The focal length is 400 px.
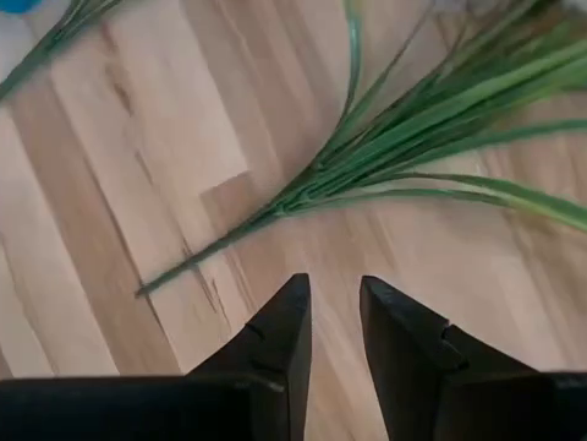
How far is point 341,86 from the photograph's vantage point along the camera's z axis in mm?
180

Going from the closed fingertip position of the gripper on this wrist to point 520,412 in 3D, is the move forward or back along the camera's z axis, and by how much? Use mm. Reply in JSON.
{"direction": "back", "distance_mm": 69}

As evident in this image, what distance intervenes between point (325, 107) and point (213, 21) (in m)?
0.072

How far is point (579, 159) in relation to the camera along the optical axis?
15.4 centimetres

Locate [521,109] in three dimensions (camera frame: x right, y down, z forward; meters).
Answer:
(0.093, -0.045, 0.158)

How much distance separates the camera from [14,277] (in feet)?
0.849

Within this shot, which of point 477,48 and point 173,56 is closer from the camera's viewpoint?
point 477,48

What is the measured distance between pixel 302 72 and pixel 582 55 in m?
0.111

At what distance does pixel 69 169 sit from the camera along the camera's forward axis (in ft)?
0.768

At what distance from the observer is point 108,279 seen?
0.773 feet

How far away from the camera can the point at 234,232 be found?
205 millimetres

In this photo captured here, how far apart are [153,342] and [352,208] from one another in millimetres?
141

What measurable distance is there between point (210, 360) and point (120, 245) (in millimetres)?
188

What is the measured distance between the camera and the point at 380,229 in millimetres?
182

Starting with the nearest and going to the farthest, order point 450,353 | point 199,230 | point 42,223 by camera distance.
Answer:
1. point 450,353
2. point 199,230
3. point 42,223

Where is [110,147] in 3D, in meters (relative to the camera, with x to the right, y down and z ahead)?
(-0.102, -0.041, 0.223)

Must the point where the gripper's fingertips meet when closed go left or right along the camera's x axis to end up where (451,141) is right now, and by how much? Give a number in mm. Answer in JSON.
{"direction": "right", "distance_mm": 53}

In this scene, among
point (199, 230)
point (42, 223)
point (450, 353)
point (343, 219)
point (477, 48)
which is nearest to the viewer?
point (450, 353)

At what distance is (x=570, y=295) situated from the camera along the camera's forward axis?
0.161m

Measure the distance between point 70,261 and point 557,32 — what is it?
273 millimetres

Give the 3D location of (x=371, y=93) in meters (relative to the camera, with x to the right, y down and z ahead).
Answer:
(0.035, -0.056, 0.175)

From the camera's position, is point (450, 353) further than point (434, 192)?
No

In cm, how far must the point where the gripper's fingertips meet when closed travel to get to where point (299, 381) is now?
4.0

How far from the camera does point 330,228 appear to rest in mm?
190

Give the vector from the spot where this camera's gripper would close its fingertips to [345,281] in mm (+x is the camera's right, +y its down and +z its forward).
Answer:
(12, 11, 82)

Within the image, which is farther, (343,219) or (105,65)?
(105,65)

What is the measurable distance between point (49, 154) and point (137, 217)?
7.0 centimetres
